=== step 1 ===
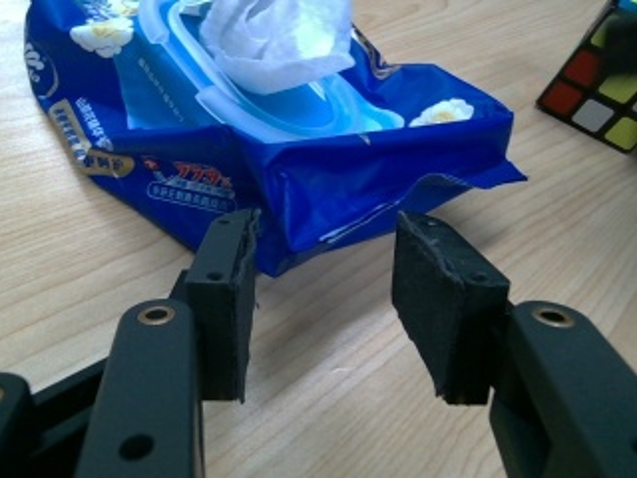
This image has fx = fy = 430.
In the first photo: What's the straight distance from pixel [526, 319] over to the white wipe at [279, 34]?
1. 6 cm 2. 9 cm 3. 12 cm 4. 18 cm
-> 3. 12 cm
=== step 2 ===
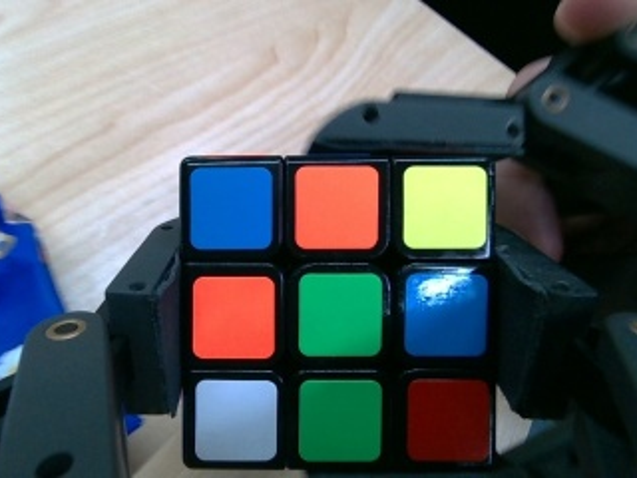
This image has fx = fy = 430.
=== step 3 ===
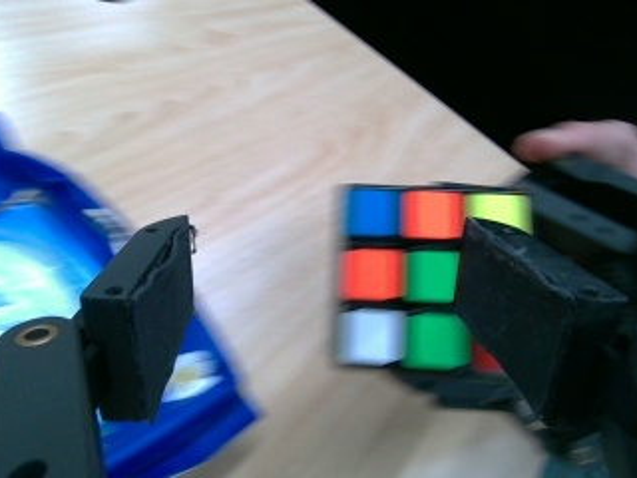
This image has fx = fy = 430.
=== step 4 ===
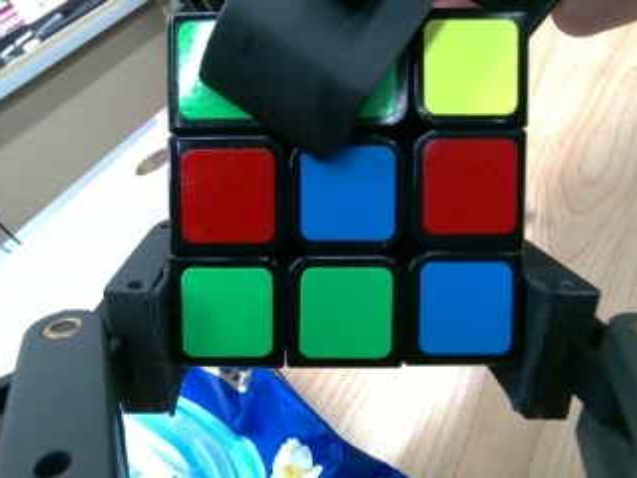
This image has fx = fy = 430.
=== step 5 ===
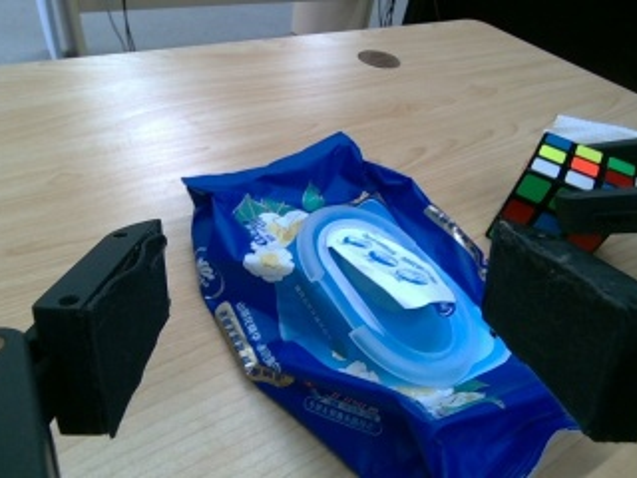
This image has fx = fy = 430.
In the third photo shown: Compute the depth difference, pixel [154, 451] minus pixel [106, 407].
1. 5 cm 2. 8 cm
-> 2. 8 cm
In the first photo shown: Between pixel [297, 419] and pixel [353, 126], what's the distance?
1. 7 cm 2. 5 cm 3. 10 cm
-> 3. 10 cm
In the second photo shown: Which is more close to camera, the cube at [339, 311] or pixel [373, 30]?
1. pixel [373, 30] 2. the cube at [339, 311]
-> 2. the cube at [339, 311]
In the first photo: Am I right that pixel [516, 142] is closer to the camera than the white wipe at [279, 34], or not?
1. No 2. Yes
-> 1. No
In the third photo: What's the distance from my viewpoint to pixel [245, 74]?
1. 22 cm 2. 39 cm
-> 2. 39 cm
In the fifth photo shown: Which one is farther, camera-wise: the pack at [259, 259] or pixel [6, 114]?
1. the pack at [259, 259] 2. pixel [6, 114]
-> 2. pixel [6, 114]
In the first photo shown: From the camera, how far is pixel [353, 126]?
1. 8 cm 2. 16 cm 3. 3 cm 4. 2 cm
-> 2. 16 cm
